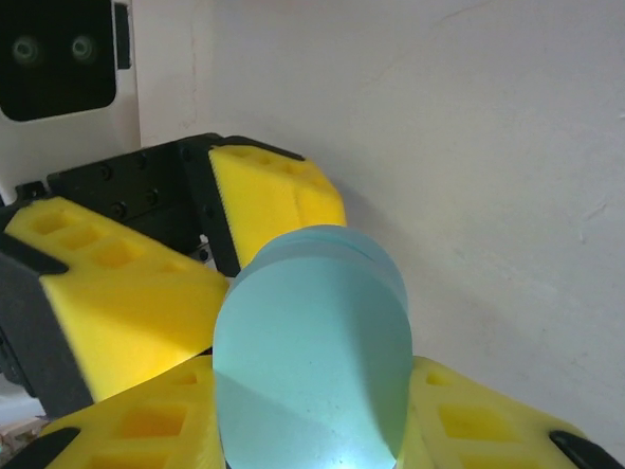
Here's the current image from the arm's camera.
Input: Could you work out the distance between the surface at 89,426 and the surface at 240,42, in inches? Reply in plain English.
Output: Looks like 10.7 inches.
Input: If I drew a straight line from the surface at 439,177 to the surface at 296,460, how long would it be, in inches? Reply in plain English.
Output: Estimated: 4.8 inches.
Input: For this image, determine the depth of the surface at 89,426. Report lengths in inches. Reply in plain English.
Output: Approximately 2.5 inches.
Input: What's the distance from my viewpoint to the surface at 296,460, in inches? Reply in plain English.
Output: 3.2 inches or so.
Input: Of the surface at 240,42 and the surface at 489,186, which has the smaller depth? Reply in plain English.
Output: The surface at 489,186, it seems.
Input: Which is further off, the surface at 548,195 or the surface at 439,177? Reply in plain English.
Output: It's the surface at 439,177.
